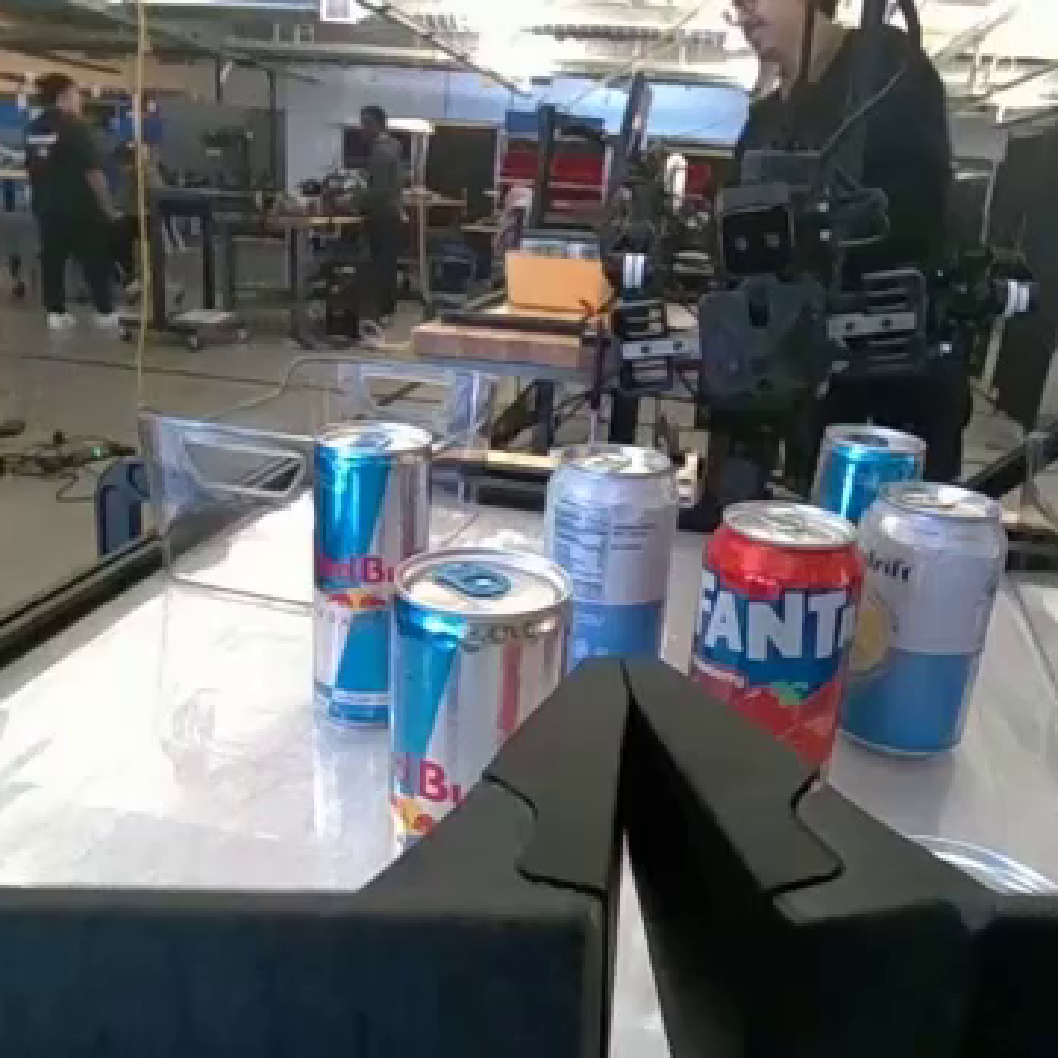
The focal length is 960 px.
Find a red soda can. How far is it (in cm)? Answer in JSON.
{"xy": [783, 574], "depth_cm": 36.8}
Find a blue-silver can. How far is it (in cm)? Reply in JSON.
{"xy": [371, 454], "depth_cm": 42.3}
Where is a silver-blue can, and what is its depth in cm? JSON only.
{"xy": [483, 598], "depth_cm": 27.2}
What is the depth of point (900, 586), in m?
0.423
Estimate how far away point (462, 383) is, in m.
0.790
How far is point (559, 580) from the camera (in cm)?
28.6
